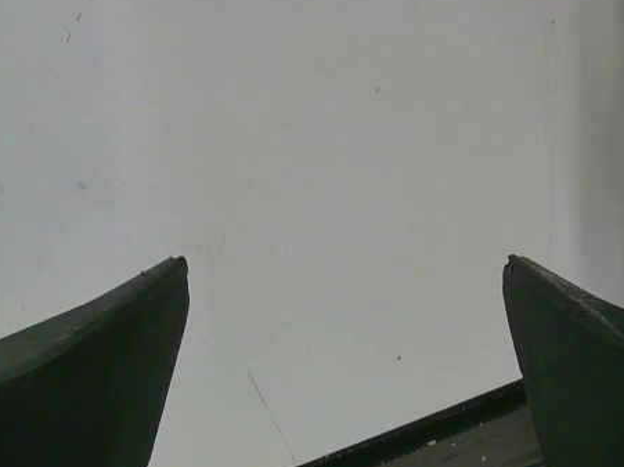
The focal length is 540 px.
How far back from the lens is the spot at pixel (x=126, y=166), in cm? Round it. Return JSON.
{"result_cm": 28}
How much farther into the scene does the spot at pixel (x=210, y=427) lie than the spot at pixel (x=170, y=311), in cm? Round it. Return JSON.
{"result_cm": 19}
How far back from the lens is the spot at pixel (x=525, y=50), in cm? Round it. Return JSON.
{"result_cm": 38}
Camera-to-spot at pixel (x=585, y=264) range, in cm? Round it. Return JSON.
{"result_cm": 45}
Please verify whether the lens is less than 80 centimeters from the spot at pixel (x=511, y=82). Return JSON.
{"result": true}
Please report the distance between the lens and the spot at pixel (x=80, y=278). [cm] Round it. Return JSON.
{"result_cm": 28}
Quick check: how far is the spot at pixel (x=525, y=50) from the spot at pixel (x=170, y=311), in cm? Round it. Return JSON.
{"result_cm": 35}
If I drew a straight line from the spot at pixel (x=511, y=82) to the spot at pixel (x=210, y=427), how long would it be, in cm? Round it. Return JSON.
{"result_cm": 31}
